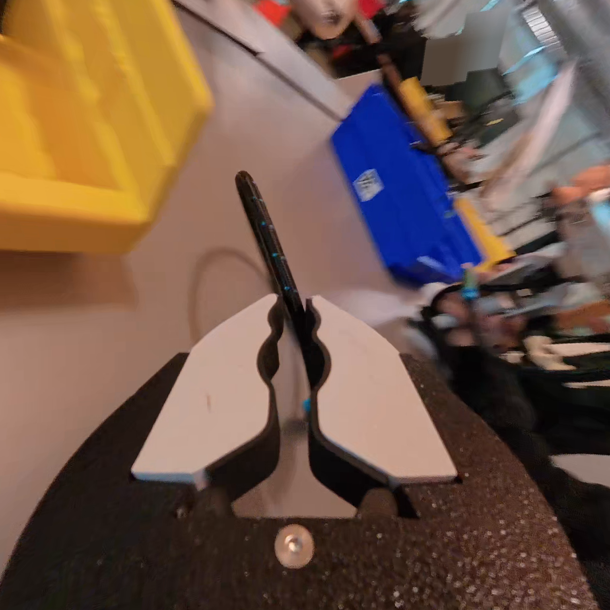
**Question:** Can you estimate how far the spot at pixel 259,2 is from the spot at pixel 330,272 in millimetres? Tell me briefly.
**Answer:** Roughly 3749 millimetres.

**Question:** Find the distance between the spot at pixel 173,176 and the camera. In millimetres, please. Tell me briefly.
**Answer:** 129 millimetres or so.

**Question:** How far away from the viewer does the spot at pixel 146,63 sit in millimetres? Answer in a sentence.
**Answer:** Its depth is about 128 millimetres.

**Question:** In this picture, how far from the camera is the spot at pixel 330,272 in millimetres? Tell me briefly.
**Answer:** Close to 353 millimetres.

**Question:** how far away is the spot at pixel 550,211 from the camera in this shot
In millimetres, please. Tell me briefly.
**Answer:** Depth: 2746 millimetres.

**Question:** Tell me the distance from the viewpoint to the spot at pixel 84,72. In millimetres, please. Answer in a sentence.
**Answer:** Its depth is about 149 millimetres.

